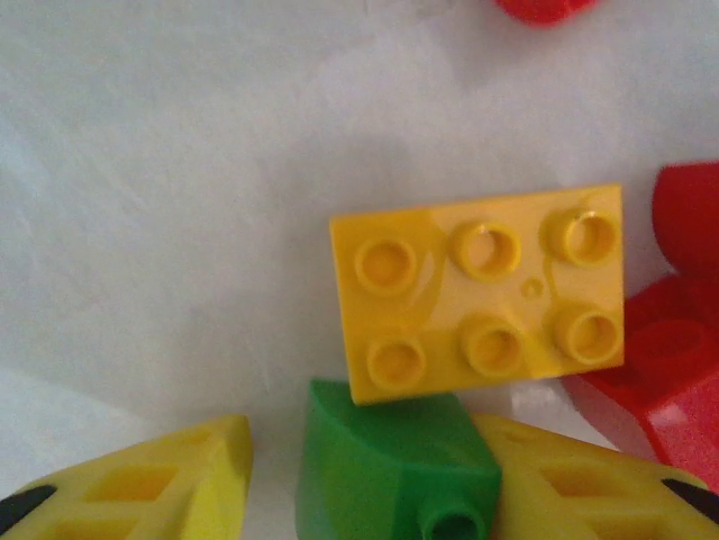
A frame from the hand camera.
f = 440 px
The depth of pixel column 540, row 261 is 71 mm.
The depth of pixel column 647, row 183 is 89 mm.
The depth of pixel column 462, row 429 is 76 mm.
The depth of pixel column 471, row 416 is 86 mm.
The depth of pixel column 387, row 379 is 72 mm.
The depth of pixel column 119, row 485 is 69 mm.
